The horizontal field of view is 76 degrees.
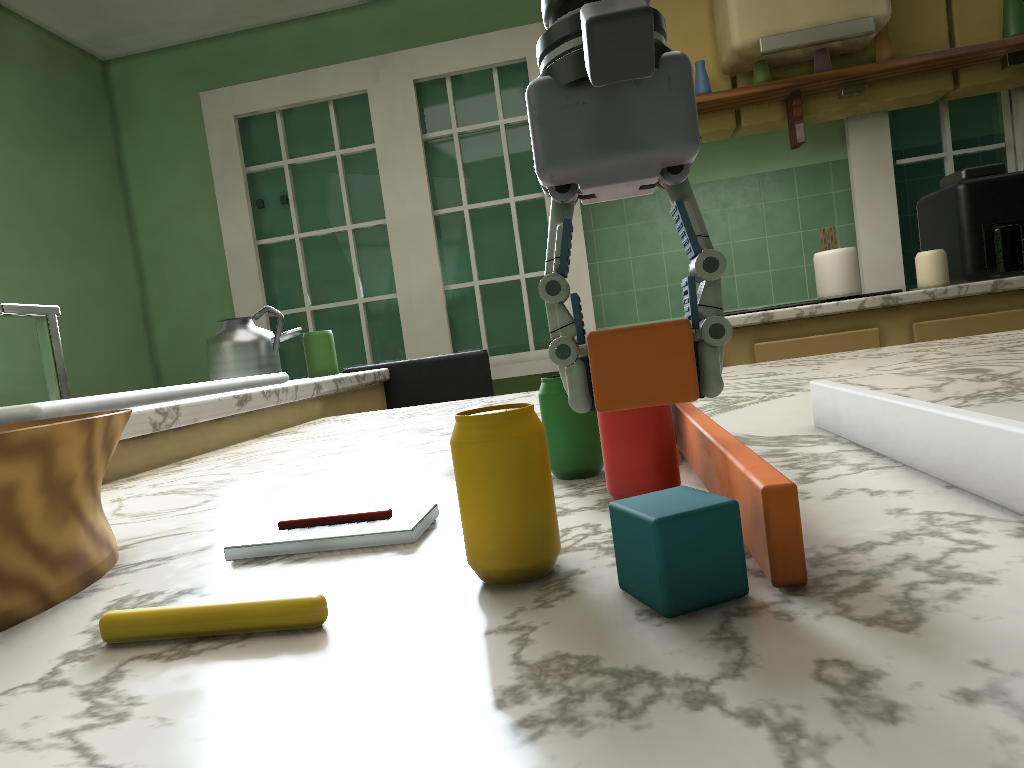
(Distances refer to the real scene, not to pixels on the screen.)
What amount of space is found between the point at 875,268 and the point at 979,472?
3.306 m

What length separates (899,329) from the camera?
270.1 cm

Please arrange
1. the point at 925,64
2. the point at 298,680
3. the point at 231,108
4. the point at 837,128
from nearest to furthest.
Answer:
the point at 298,680
the point at 925,64
the point at 837,128
the point at 231,108

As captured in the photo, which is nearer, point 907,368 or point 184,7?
point 907,368

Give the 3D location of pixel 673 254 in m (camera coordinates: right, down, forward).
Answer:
(0.881, -0.706, 3.571)

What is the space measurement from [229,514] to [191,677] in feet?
1.380

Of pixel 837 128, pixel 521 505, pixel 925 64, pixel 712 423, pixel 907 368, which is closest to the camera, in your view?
pixel 521 505

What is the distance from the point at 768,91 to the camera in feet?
9.811

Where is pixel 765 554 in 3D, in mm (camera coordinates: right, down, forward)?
(132, 89, 342)

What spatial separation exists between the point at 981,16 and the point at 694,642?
12.645 ft

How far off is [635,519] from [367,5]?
411.1 cm

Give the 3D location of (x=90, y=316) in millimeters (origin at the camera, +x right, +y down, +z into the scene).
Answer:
(-2300, -368, 3572)

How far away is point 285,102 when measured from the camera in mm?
3631

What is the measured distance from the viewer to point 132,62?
12.799 ft

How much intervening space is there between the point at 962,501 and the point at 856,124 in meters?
3.439

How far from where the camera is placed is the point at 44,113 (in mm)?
3437

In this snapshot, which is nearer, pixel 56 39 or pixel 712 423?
pixel 712 423

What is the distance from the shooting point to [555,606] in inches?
13.82

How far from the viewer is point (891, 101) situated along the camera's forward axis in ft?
10.164

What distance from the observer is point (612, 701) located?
25.3 cm

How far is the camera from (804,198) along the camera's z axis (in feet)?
11.350

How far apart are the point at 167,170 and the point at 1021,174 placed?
171.33 inches

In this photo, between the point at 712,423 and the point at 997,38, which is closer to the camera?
the point at 712,423
